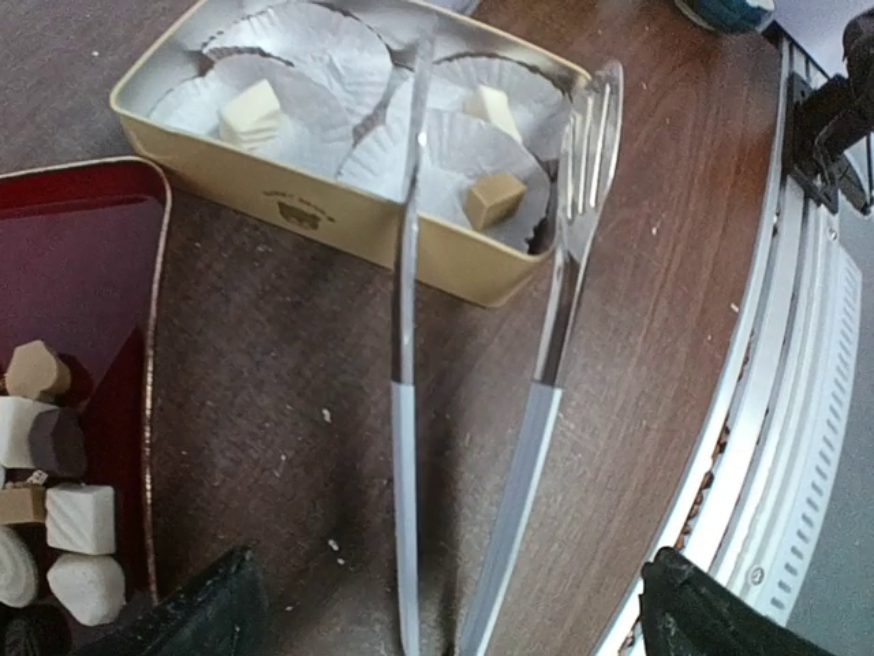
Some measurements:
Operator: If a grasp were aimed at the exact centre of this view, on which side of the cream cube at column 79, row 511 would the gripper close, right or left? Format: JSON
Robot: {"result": "right"}
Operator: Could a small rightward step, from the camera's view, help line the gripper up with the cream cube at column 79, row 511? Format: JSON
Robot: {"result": "no"}
